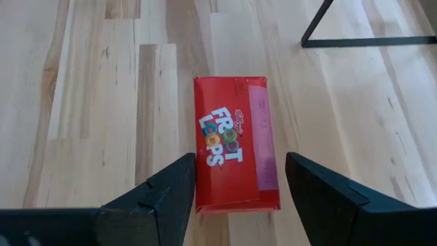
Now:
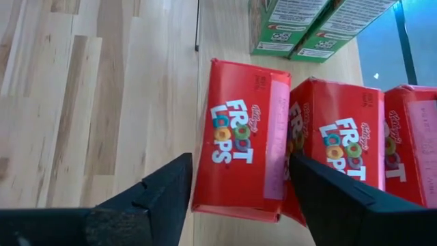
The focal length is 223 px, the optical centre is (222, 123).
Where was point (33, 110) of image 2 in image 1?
[96, 156]
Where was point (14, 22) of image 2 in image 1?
[61, 38]
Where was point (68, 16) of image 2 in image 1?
[128, 22]
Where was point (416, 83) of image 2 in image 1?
out of view
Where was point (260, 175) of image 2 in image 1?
moved
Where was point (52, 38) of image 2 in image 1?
[110, 52]
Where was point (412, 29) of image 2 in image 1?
out of view
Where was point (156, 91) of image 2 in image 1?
hidden
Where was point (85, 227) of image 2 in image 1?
on the gripper
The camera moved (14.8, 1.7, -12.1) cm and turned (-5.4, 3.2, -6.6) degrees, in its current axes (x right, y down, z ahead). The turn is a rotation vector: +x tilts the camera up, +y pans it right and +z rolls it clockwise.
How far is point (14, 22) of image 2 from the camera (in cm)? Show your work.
In image 1: (61, 38)
Lens distortion: small
Without the rotation = (61, 38) rotated by (5.4, -3.2, 6.6) degrees = (46, -12)
Parallax in y = -12 - 22 = -34 px
Pixels from centre = -12 - 123 = -135 px
Depth = (focal length · move down - pixels from centre · move ahead) / parallax = (223 · 1.7 - (-135) · (-12.1)) / (-34) = (379.1 - 1633.5) / (-34) = -1254.4 / (-34) = 36.9 cm
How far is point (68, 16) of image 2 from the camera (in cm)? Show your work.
In image 1: (128, 22)
Lens distortion: small
Without the rotation = (128, 22) rotated by (5.4, -3.2, 6.6) degrees = (122, -19)
Parallax in x = 122 - 68 = 54 px
Pixels from centre = 122 - 222 = -100 px
Depth = (focal length · move right - pixels from centre · move ahead) / parallax = (223 · 14.8 - (-100) · (-12.1)) / 54 = (3300.4 - 1210) / 54 = 2090.4 / 54 = 38.7 cm
